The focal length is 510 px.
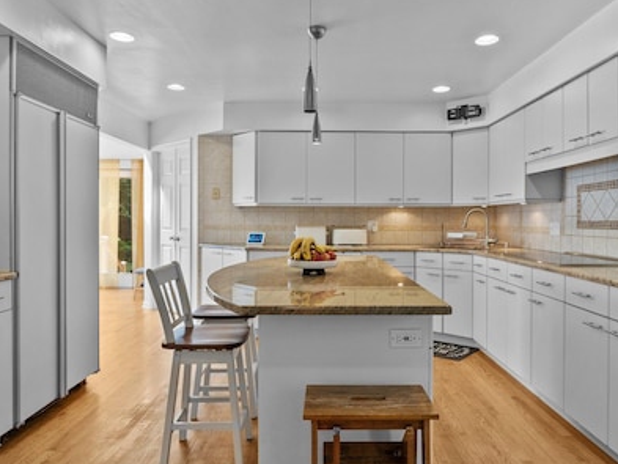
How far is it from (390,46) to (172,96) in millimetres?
2644

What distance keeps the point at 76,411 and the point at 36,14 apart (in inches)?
93.7

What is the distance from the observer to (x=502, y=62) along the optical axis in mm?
4121

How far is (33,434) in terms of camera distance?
2917 mm

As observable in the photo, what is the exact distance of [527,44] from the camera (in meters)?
3.70

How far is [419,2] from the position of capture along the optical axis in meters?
3.06

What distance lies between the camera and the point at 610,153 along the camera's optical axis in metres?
3.05

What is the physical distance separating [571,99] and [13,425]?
3993 millimetres

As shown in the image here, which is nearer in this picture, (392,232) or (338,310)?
(338,310)

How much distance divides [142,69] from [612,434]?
14.1 ft

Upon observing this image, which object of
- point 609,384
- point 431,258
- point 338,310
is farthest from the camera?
point 431,258

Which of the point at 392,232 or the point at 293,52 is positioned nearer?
the point at 293,52

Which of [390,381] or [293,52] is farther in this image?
[293,52]

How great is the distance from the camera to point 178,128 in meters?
6.46

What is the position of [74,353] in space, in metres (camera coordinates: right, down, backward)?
(-1.57, 0.81, -3.49)

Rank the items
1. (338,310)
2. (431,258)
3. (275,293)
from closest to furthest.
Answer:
(338,310)
(275,293)
(431,258)

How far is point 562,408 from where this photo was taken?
303cm

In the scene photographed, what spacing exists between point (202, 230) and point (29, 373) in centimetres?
335

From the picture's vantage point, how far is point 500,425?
3013 millimetres

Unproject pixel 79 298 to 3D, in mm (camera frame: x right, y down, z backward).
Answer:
(-1568, 453, -3564)

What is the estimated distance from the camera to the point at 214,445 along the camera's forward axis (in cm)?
278

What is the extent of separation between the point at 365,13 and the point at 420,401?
97.4 inches

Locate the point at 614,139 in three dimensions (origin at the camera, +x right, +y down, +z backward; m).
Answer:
(1.79, -0.54, -2.98)
